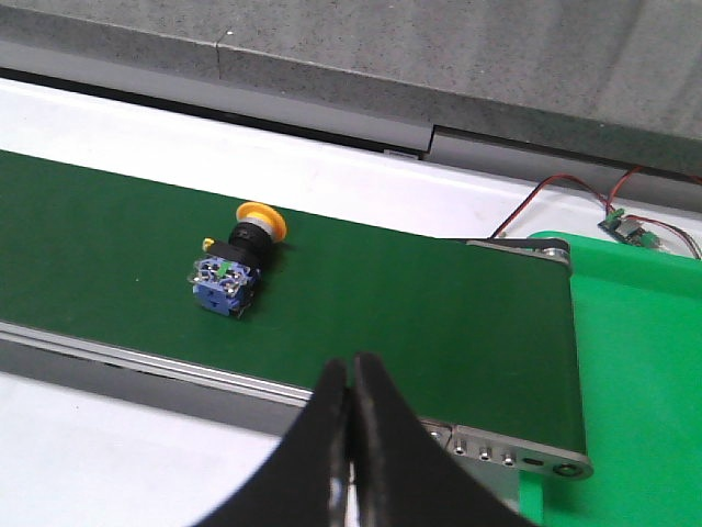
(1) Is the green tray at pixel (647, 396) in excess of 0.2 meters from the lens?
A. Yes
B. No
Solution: A.
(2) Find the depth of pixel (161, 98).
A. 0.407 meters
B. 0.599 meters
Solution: B.
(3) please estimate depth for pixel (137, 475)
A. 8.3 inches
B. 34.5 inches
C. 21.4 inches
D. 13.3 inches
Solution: D.
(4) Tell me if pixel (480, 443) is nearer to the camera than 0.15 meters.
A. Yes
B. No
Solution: B.
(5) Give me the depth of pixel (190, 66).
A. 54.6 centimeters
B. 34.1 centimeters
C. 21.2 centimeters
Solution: A.
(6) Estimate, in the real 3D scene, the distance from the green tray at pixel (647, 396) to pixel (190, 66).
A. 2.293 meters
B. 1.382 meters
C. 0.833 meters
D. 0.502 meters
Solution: D.
